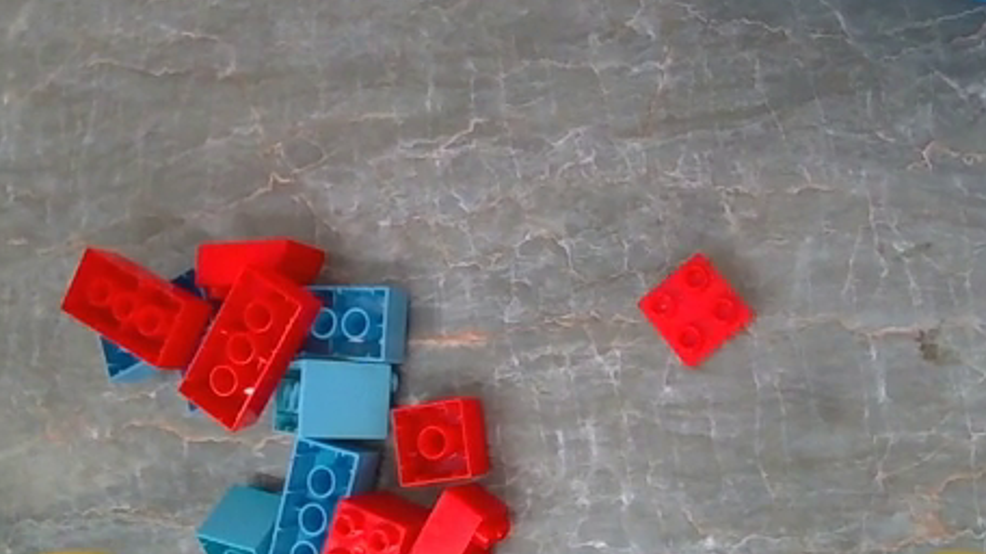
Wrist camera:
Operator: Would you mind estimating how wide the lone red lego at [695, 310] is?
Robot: 3.2 cm
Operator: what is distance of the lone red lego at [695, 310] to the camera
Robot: 31.9 cm
